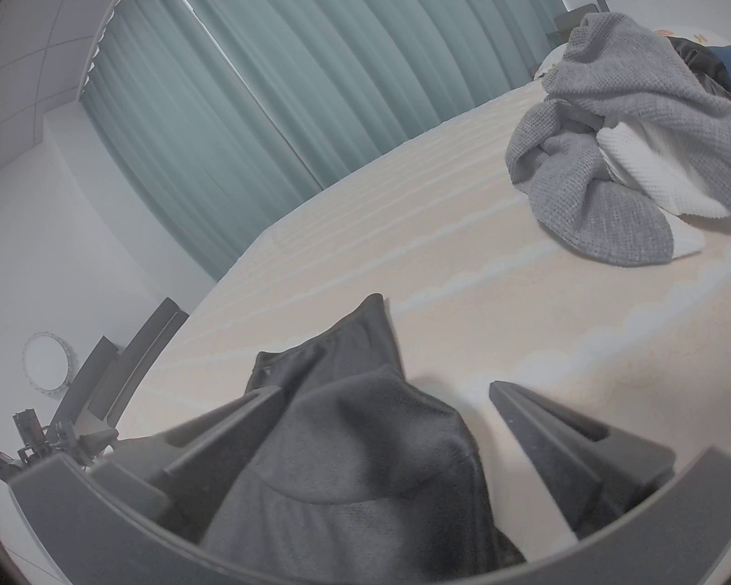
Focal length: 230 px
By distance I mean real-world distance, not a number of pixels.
line length the spot at pixel (320, 230) to the spot at pixel (537, 140): 17.5 inches
est. distance the spot at pixel (441, 202) to the spot at pixel (455, 69): 45.0 inches
depth reading for the spot at pixel (241, 191): 57.7 inches
the spot at pixel (566, 347) depth estimate: 3.5 inches
distance camera to the spot at pixel (441, 202): 10.4 inches
depth reading for the spot at pixel (195, 171): 54.5 inches
